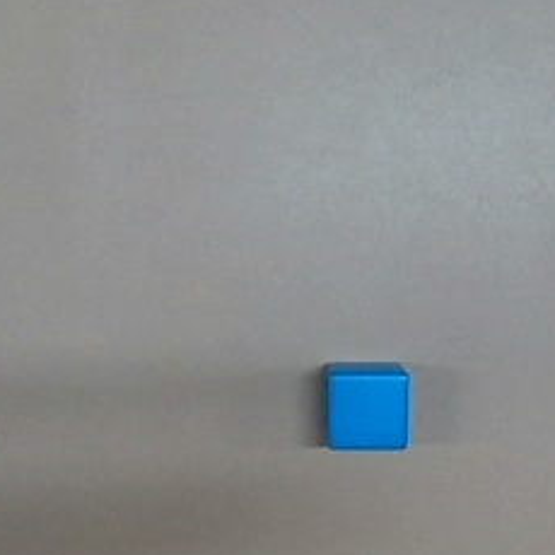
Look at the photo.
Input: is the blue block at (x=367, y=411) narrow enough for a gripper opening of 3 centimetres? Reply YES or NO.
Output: NO
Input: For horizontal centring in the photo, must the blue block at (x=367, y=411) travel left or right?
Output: left
